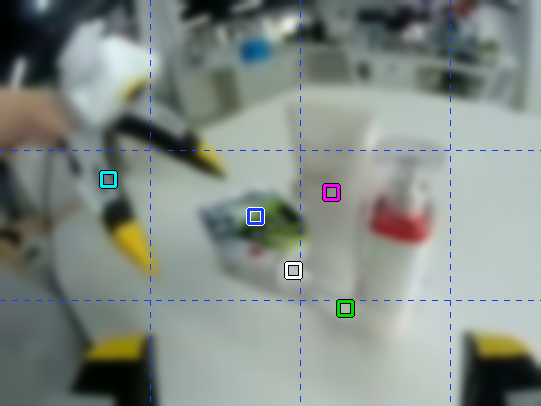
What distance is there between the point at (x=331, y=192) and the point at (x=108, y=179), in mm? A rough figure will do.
about 173 mm
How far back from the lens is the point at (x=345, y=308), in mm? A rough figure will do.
about 230 mm
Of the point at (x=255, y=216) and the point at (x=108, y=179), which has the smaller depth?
the point at (x=108, y=179)
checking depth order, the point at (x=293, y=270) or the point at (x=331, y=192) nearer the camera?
the point at (x=331, y=192)
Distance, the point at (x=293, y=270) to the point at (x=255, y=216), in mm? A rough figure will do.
about 141 mm
